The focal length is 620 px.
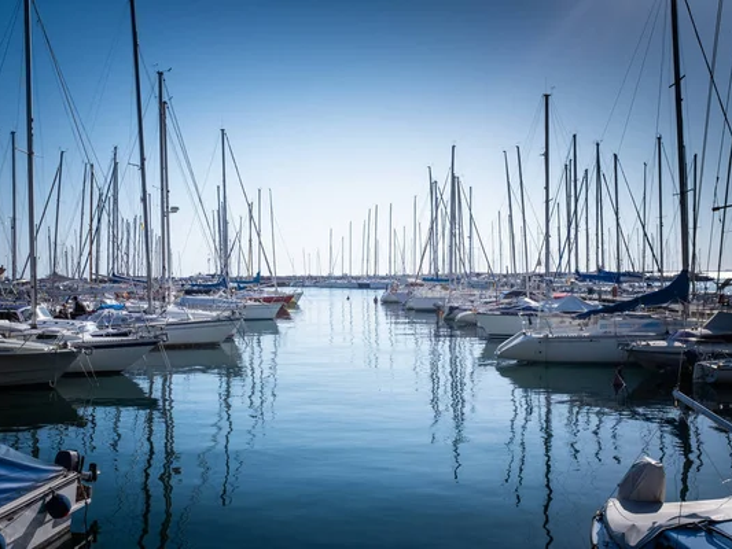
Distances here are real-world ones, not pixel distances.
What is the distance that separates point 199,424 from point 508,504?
928cm

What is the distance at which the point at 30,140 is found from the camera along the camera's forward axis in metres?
22.5

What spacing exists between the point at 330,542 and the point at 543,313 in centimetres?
2774

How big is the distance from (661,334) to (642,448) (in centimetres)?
1292

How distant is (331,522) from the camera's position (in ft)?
33.9

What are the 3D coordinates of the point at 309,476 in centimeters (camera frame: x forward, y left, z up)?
(1263, 115, -413)

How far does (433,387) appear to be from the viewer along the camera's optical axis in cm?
2315

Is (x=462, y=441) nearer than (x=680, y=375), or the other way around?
(x=462, y=441)

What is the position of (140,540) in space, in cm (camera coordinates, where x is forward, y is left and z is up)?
(953, 349, -412)

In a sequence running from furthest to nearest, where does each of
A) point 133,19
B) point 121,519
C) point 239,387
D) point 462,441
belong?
point 133,19 → point 239,387 → point 462,441 → point 121,519

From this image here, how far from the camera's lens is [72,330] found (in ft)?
83.0

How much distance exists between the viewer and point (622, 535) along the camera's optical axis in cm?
807

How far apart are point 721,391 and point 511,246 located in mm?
39066

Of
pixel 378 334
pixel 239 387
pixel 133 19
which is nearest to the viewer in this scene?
pixel 239 387

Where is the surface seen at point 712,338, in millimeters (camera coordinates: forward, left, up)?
(23510, -12898, -2386)

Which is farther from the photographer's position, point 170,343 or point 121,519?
point 170,343

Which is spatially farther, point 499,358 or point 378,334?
point 378,334

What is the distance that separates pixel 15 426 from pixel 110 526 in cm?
861

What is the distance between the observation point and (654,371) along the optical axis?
85.3ft

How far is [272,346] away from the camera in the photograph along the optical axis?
3653 cm

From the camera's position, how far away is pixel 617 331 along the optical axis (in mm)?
27731

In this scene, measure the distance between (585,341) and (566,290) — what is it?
28399mm

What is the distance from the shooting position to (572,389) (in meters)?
23.1
